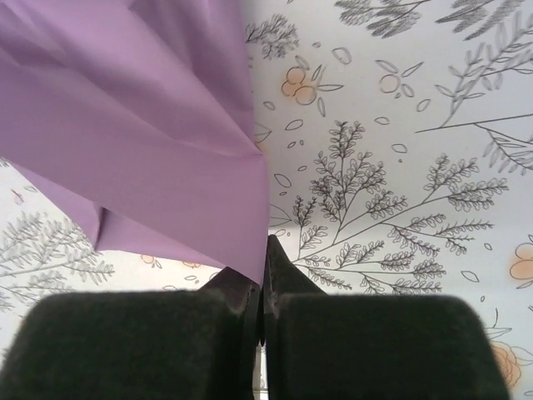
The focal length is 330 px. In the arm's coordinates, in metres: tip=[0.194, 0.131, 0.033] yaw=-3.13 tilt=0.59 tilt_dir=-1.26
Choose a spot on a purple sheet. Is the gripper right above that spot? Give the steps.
Purple sheet: pixel (150, 126)
Spot straight below the gripper: (274, 220)
Gap right in the image ~ -0.060 m
Gap up in the image ~ 0.049 m
Image right, in the arm's axes = (cos(yaw), sin(yaw)) = (cos(-3.13), sin(-3.13)) = (-1.000, -0.012)
Image up, in the arm's axes = (-sin(yaw), cos(yaw)) = (0.012, -1.000)
Move = gap right * image right + gap up * image up = -0.060 * (-1.000, -0.012) + 0.049 * (0.012, -1.000) = (0.061, -0.048) m
New position = tip + move = (0.194, 0.131) + (0.061, -0.048) = (0.255, 0.083) m
Length of the move = sqrt(0.061**2 + (-0.048)**2) = 0.078 m
Lined up (within 0.02 m)? 0.078 >= 0.02, so no
